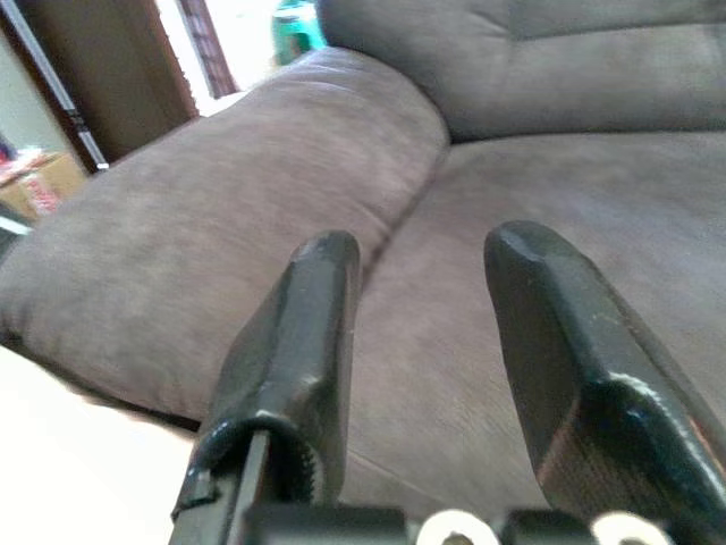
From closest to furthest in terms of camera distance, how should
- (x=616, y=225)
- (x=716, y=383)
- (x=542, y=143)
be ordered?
(x=716, y=383)
(x=616, y=225)
(x=542, y=143)

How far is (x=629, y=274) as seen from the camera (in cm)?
35.5

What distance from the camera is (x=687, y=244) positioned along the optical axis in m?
0.37

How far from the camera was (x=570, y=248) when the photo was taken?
77 millimetres

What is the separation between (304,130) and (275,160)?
0.07 m

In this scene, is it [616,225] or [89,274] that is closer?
[89,274]

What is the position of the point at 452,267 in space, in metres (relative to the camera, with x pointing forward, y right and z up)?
(0.409, 0.079, -0.005)

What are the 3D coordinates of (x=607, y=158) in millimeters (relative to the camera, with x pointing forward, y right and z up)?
(511, 274, 115)

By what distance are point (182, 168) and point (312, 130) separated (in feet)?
0.46

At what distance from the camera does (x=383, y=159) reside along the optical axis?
0.50 metres

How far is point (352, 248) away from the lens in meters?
0.09

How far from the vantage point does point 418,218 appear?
0.49 metres

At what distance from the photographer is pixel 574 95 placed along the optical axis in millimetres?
585

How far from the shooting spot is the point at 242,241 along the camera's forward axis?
0.34 meters

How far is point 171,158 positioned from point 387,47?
37.7 centimetres

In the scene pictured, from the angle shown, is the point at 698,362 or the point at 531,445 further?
the point at 698,362

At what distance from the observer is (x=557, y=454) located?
0.221ft

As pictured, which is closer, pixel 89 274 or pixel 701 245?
pixel 89 274

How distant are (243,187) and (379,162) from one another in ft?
0.56

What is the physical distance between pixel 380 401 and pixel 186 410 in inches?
5.36

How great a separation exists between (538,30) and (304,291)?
0.64 m

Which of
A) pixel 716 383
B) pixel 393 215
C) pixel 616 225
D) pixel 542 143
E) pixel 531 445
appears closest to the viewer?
pixel 531 445

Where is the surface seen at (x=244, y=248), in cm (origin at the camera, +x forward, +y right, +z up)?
(33.8, -8.8, 1.0)
